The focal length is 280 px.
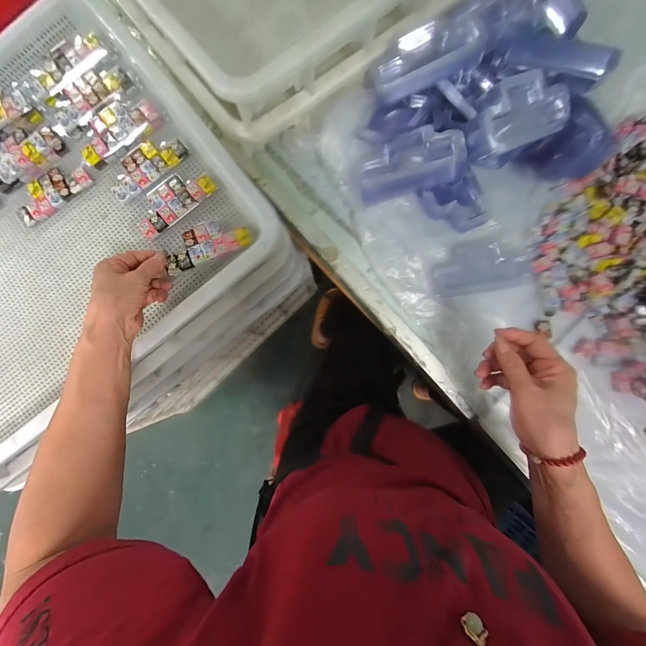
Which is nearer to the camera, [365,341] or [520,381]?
[520,381]

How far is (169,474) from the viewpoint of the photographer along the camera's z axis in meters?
1.085

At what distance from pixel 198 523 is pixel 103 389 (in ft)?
3.416

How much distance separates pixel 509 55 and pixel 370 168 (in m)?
0.231

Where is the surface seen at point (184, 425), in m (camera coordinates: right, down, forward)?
(-0.545, 0.402, 1.114)

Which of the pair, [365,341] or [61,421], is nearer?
[61,421]

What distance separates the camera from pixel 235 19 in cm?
37.9

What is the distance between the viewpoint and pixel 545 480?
283 mm

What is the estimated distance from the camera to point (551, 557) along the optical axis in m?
0.295

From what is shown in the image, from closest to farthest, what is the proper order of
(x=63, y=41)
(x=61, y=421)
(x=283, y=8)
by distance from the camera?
1. (x=61, y=421)
2. (x=283, y=8)
3. (x=63, y=41)

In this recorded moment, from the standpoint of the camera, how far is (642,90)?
399 millimetres

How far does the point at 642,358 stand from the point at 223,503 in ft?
3.996

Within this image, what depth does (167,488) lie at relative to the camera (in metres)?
1.072

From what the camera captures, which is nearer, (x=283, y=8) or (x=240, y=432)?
(x=283, y=8)

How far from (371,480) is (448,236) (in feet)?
1.143

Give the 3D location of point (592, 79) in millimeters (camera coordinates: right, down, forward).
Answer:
(357, -323, 376)

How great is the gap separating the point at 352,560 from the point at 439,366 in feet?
0.909

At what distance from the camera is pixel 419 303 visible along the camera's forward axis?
40.9 cm

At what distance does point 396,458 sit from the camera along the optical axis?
1.155ft

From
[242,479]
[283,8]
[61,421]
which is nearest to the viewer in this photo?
[61,421]

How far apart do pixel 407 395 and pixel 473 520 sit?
0.884 m

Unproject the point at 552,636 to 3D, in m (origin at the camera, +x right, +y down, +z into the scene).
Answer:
(0.148, 0.202, 0.183)

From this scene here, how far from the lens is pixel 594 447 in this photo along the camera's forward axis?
0.414m
